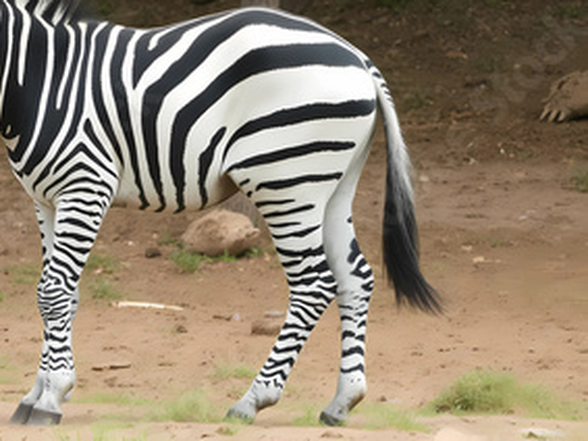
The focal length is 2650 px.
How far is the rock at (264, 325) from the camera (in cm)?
1582.0
